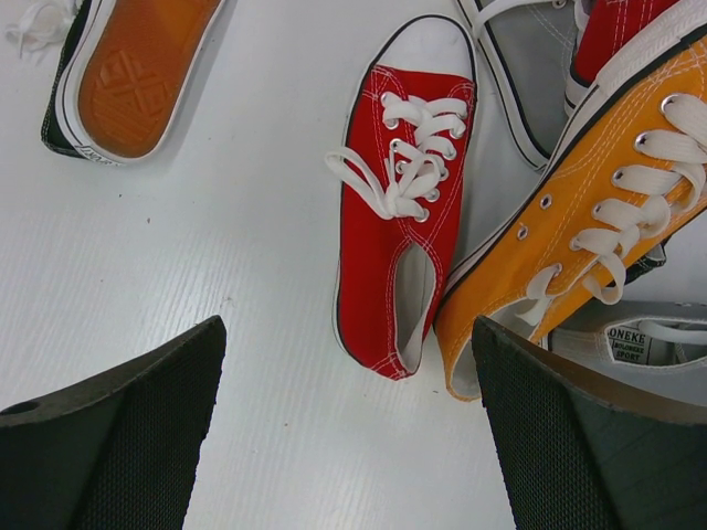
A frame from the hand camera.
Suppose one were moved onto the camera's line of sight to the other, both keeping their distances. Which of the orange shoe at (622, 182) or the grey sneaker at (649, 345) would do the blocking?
the orange shoe
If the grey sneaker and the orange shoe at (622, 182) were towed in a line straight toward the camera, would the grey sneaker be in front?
no
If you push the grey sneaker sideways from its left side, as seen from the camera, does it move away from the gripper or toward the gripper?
away from the gripper
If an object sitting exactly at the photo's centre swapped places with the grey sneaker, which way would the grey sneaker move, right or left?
left
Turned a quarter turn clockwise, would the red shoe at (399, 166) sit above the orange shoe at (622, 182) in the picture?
yes
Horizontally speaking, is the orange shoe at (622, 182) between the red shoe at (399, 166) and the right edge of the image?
yes
